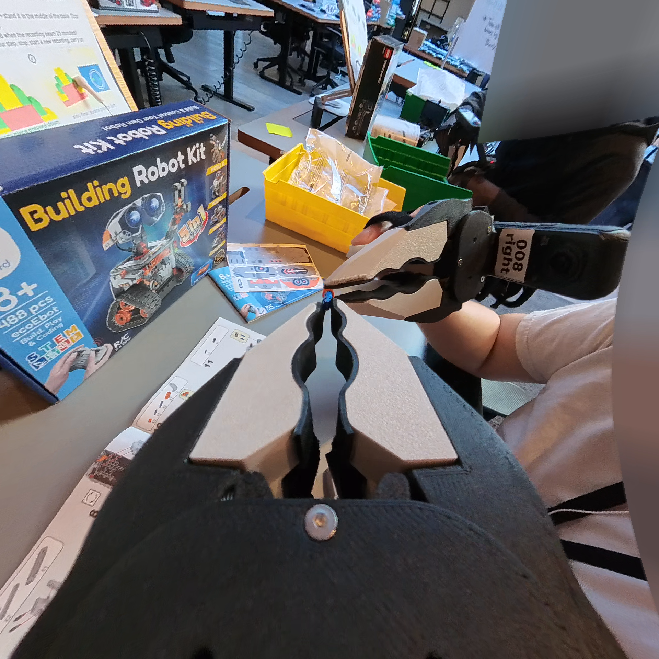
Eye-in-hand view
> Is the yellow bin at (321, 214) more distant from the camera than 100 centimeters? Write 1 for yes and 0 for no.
0
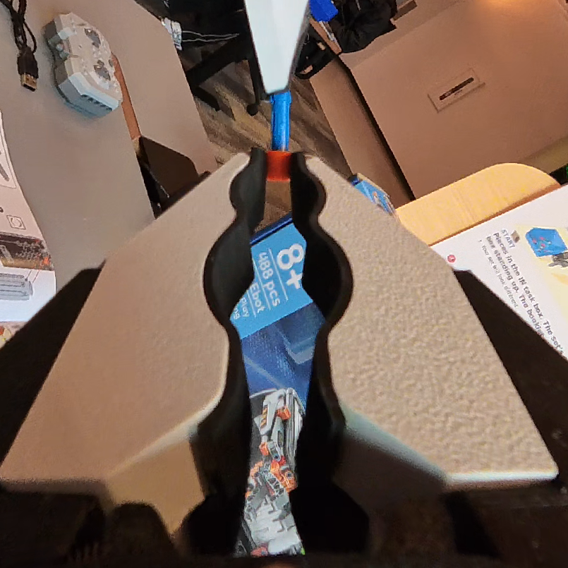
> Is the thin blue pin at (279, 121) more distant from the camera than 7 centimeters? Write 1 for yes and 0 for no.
1
